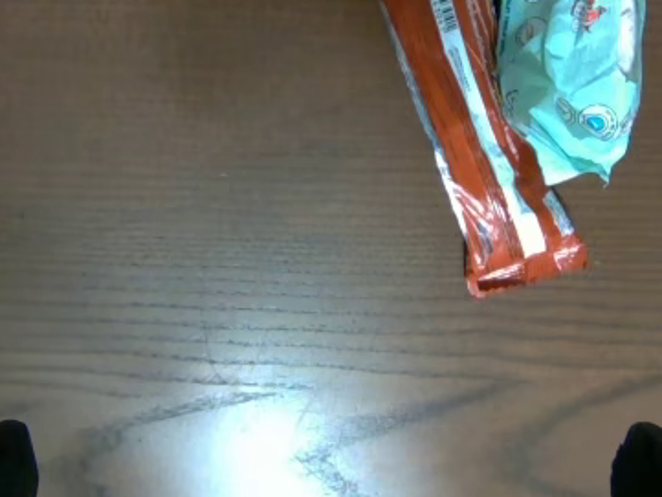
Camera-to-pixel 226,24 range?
23.4 cm

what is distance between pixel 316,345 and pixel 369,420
4.6 cm

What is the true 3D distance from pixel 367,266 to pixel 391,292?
1.6 cm

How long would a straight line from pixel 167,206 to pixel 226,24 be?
7.7 cm

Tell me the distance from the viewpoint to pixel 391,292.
26.7 cm

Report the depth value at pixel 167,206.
24.6 cm

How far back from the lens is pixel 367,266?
26.3 cm

